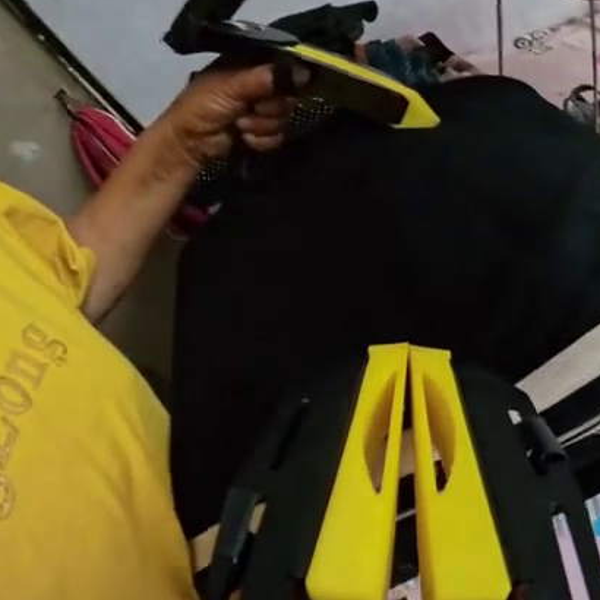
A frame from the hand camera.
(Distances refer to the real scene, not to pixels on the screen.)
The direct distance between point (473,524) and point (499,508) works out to 6 millimetres.
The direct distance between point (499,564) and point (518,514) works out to 11 millimetres.
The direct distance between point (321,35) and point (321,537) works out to 708 millimetres.
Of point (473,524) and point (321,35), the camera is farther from point (321,35).
